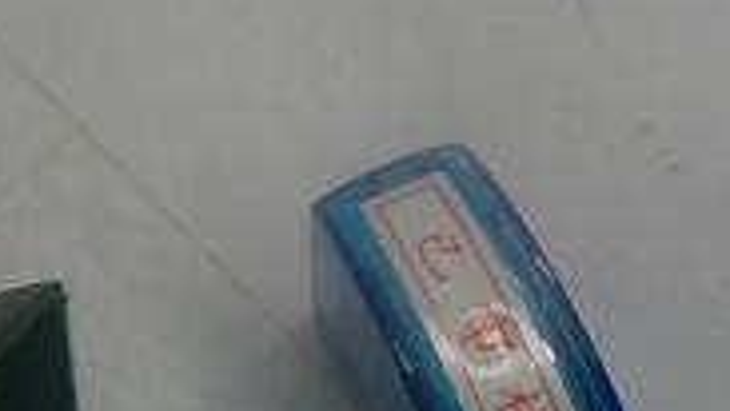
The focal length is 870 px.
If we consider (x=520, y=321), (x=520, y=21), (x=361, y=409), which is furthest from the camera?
(x=520, y=21)

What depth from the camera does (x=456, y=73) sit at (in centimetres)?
16.4

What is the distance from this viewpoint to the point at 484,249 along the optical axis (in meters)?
0.090

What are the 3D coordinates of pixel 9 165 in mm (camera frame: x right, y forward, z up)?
(-63, 156, 7)

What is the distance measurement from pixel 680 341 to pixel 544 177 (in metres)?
0.037

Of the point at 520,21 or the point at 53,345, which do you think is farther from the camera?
the point at 520,21

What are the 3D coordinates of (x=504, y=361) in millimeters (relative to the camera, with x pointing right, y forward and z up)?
(14, 85, -15)

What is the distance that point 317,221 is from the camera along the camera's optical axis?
0.098m

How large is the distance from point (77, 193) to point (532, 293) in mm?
96

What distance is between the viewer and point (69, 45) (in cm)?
16.6

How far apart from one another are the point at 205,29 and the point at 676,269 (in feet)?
0.318

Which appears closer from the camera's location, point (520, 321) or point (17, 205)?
point (520, 321)

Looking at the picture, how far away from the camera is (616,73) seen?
16.5cm

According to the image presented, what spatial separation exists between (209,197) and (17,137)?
0.122 feet

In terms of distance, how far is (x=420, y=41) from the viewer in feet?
0.547

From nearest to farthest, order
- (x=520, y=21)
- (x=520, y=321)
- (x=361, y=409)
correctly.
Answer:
(x=520, y=321), (x=361, y=409), (x=520, y=21)

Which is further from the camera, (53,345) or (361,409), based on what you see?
(361,409)

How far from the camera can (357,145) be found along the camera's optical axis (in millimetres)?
158

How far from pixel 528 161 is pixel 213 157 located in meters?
0.057

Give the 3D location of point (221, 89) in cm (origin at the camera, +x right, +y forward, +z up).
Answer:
(-2.6, 16.2, 2.1)

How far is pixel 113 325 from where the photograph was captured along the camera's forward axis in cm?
14.5

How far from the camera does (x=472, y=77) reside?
0.538ft

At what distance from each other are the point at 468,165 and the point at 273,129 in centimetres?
6.8
